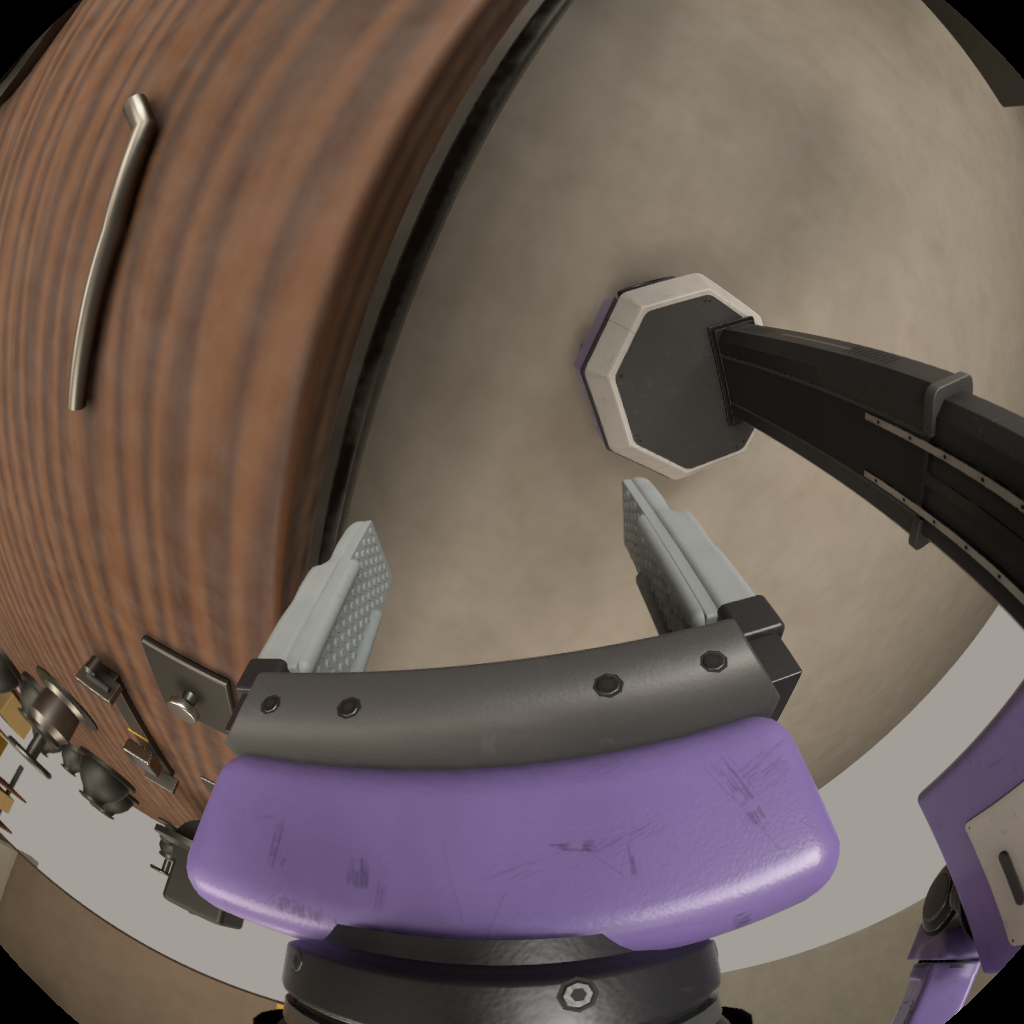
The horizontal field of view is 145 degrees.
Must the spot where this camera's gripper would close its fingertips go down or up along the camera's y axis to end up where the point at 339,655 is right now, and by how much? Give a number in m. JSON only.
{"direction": "down", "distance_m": 0.034}

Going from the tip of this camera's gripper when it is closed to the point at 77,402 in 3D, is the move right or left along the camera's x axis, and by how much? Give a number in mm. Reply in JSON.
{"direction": "left", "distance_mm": 402}

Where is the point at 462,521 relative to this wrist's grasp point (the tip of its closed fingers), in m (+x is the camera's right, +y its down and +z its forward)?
(-0.151, 0.022, 1.114)

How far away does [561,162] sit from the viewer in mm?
772

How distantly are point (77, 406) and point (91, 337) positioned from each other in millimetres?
70

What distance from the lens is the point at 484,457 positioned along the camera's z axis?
3.834ft

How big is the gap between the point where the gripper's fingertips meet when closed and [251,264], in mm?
251

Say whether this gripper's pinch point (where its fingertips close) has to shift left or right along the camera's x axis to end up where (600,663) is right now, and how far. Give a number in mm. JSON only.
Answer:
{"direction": "right", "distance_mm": 19}

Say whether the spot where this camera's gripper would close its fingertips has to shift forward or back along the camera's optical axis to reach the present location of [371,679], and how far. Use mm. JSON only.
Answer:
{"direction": "back", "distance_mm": 88}

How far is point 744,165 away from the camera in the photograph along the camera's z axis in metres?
0.73

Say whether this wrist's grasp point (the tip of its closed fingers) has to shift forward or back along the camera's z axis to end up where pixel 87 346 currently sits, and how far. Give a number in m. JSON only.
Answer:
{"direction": "forward", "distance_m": 0.037}

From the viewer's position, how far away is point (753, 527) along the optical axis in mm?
1304

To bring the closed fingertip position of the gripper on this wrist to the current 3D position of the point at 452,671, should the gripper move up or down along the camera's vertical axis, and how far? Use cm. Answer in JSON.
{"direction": "down", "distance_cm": 2.0}

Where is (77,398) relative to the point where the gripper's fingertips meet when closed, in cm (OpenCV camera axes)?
(-39.9, -11.3, 5.4)

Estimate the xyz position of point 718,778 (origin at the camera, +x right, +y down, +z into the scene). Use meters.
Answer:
(0.026, 0.034, 0.038)

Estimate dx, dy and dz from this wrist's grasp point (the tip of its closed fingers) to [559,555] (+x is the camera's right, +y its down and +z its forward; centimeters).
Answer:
(16.3, 13.7, 118.2)

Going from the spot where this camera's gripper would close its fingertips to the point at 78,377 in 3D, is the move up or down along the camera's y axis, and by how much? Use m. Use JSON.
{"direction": "up", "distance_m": 0.129}

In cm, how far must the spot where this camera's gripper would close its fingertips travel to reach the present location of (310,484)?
25.0
